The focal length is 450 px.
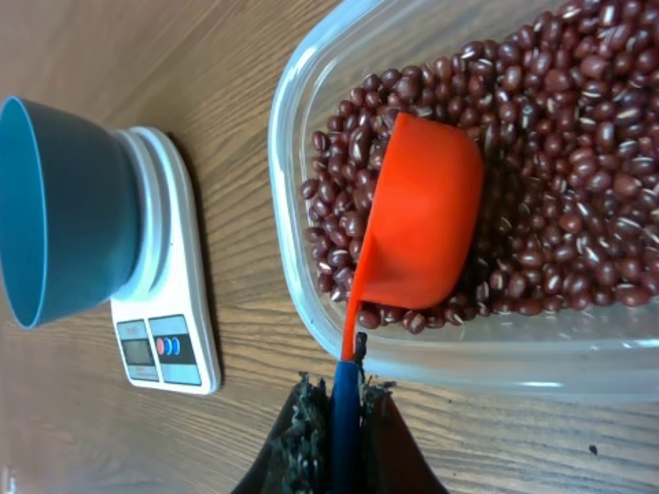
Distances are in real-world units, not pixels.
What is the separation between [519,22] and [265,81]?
185 millimetres

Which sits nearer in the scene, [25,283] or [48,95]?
[25,283]

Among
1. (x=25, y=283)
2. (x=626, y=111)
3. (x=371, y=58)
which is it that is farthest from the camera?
(x=25, y=283)

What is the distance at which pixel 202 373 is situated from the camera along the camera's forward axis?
32.9cm

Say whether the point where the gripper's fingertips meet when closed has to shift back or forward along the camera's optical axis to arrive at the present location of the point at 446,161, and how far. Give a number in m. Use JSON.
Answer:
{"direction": "forward", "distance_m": 0.027}

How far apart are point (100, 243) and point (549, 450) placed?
285 mm

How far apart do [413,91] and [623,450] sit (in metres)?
0.15

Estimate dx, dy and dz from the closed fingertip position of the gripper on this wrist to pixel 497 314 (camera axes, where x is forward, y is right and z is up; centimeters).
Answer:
(5.4, 5.2, 1.1)

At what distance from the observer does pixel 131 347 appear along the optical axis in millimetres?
415

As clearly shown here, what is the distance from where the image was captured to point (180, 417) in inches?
15.53

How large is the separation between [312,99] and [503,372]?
109 mm

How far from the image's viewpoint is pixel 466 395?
19.4 centimetres

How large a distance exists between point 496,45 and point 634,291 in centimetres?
8.8

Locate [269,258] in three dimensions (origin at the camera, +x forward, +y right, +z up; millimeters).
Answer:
(292, -38, -8)

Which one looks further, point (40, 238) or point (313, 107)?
point (40, 238)

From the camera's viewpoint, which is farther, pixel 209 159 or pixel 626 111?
pixel 209 159

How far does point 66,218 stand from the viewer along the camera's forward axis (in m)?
0.28

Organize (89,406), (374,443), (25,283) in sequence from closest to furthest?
1. (374,443)
2. (25,283)
3. (89,406)

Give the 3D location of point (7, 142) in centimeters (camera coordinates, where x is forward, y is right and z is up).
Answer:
(37.3, -26.0, 8.5)

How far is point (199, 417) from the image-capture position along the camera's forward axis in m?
0.37

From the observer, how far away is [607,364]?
0.308 ft

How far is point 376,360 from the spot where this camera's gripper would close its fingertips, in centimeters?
4.1

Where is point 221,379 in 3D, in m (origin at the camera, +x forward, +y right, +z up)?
(0.341, -0.081, -0.100)

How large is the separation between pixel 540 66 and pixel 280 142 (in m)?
0.09

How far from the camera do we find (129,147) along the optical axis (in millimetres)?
338

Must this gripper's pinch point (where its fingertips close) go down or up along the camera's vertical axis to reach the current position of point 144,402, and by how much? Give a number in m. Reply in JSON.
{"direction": "down", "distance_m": 0.119}

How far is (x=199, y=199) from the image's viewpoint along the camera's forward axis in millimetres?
353
